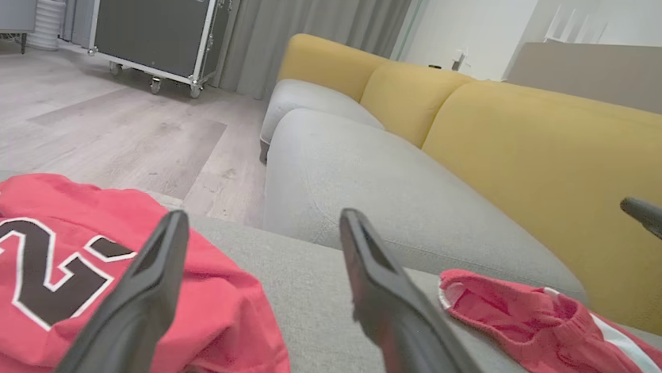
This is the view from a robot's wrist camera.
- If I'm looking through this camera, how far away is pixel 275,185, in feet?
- 3.3 feet
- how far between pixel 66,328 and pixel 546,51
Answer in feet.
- 6.3 feet
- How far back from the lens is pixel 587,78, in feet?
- 4.8 feet
